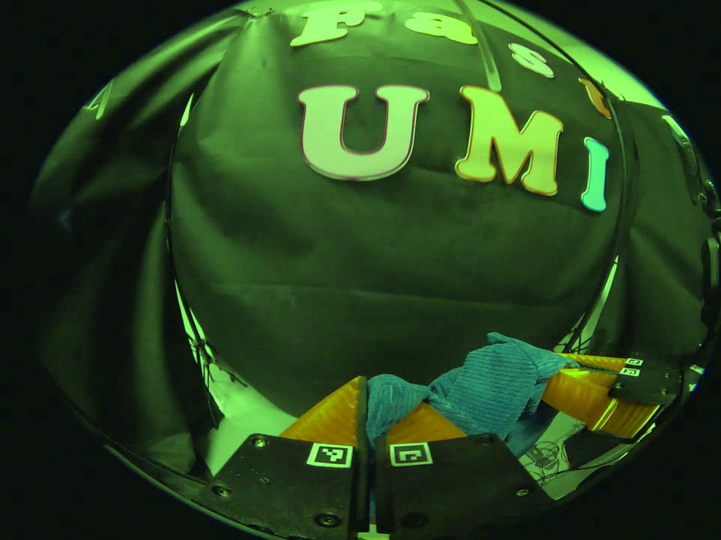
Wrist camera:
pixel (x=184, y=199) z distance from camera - 18 inches
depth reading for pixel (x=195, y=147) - 16 inches
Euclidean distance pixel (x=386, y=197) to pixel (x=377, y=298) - 10 inches
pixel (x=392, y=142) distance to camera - 18 inches
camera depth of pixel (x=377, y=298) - 22 inches
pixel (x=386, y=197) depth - 19 inches
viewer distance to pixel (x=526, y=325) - 21 inches
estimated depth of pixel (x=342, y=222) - 20 inches
